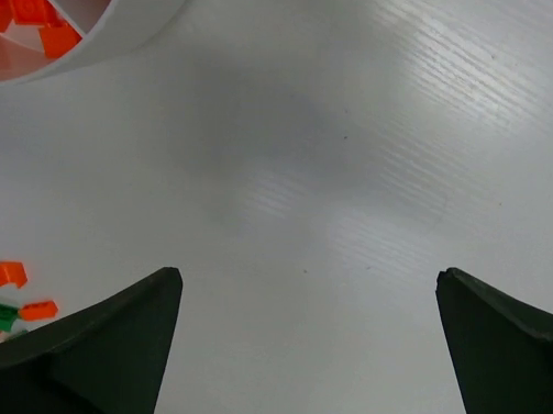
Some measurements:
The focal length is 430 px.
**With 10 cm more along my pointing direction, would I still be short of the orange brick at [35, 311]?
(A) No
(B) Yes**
A

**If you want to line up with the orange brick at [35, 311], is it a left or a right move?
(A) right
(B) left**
B

